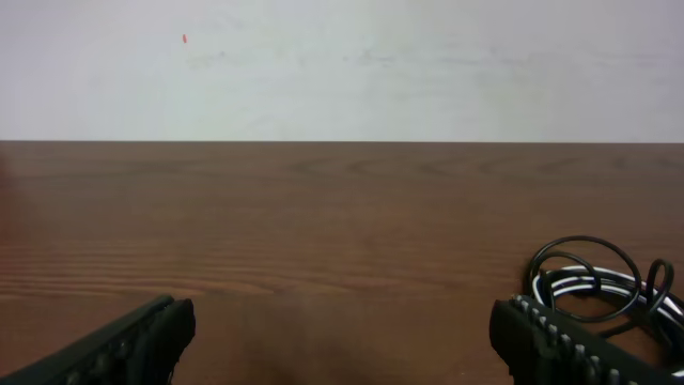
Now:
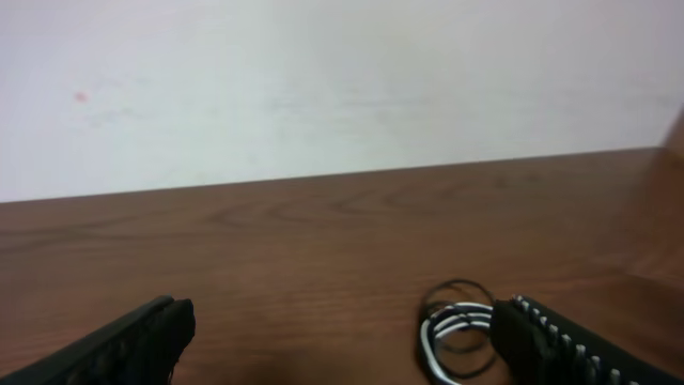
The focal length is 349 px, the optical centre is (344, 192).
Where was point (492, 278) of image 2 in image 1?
[619, 251]
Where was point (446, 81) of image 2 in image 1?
[557, 40]
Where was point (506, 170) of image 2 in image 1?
[625, 153]
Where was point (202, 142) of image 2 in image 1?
[289, 94]
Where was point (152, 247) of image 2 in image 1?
[232, 185]
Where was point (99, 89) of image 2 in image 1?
[202, 32]
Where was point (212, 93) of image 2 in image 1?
[304, 41]
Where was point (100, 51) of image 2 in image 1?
out of view
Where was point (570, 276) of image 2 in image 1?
out of view
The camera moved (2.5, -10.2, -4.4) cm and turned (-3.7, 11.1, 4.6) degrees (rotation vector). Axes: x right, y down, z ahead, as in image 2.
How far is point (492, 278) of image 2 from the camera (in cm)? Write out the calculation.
Same point in image 1: (619, 251)
Lens distortion: small
Corrected for the turn = (619, 251) rotated by (3.7, -11.1, -4.6) degrees = (524, 206)
Parallax in y = 206 - 278 = -72 px
Pixels from centre = 206 - 192 = 14 px
Depth = (focal length × move down - pixels from centre × move ahead) / parallax = (349 × (-10.2) - 14 × (-4.4)) / (-72) = (-3559.8 - (-61.6)) / (-72) = -3498.2 / (-72) = 48.6 cm
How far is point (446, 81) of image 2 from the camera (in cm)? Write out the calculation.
Same point in image 1: (557, 40)
Lens distortion: small
Corrected for the turn = (557, 40) rotated by (3.7, -11.1, -4.6) degrees = (465, 14)
Parallax in y = 14 - 81 = -67 px
Pixels from centre = 14 - 192 = -178 px
Depth = (focal length × move down - pixels from centre × move ahead) / parallax = (349 × (-10.2) - (-178) × (-4.4)) / (-67) = (-3559.8 - 783.2) / (-67) = -4343 / (-67) = 64.8 cm
